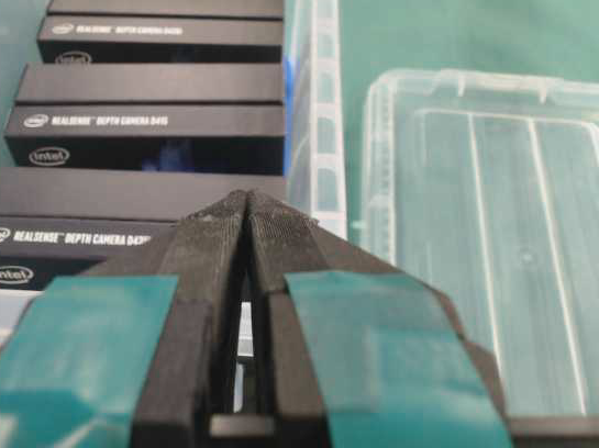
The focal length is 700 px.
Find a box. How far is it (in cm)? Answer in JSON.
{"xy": [195, 118], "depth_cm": 36.0}
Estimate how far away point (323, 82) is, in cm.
31.3
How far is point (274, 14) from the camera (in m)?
0.417
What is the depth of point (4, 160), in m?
0.380
